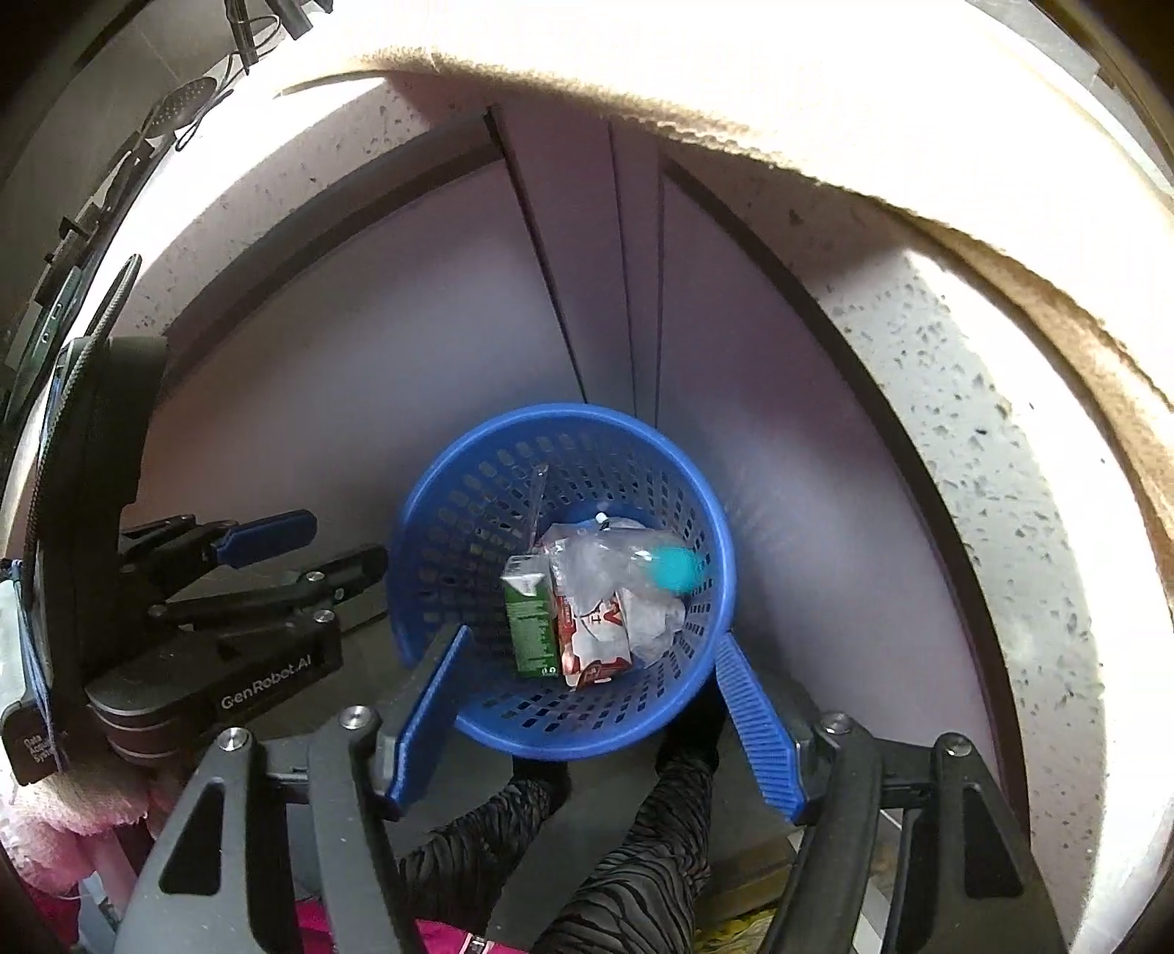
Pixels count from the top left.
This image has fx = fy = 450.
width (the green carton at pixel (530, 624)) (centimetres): 4.6
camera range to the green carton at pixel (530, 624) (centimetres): 40.8
